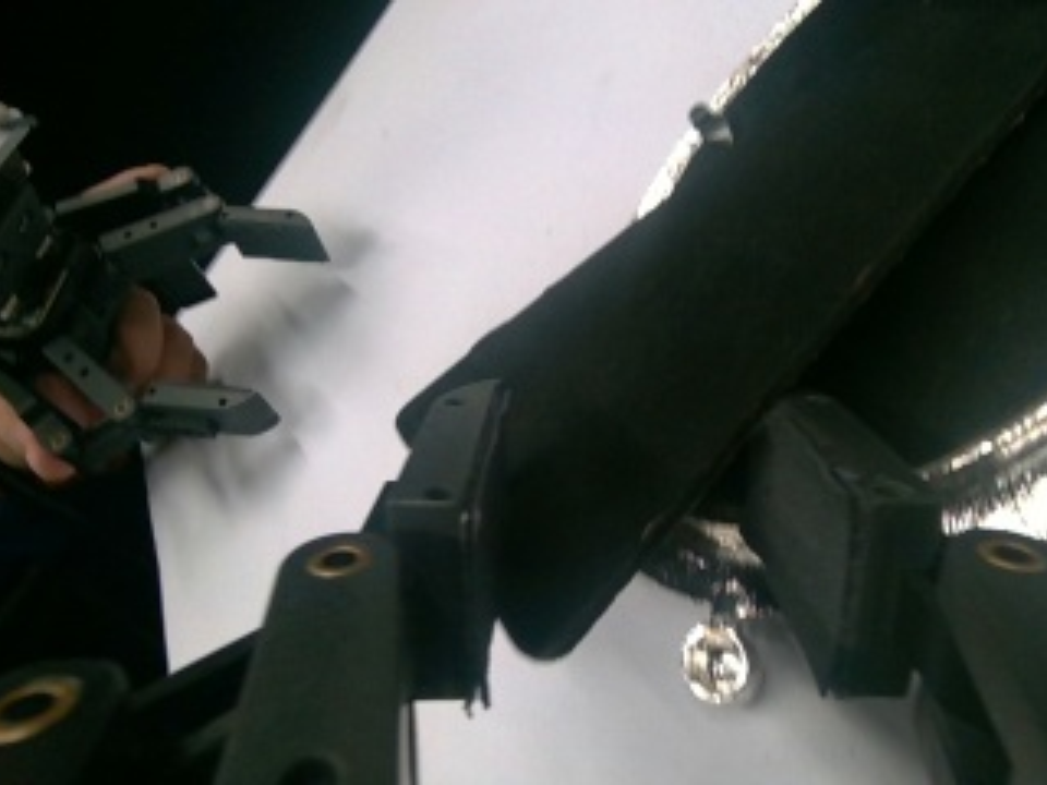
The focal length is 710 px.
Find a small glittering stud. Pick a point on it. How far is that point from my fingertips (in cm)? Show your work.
Where the fingertips would meet: at (623, 447), depth ≈ 11.2 cm
Small glittering stud: at (714, 662), depth ≈ 11.6 cm
Forward = object depth − fingertip depth = 11.6 − 11.2 = 0.4 cm
Right of the fingertips ≈ 1.5 cm
Down from the fingertips ≈ 3.6 cm
Distance = √(forward² + right² + down²) = √(0.4² + 1.5² + 3.6²) = 3.9 cm
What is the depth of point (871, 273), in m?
0.097
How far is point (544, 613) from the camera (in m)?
0.096
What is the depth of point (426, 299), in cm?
24.6
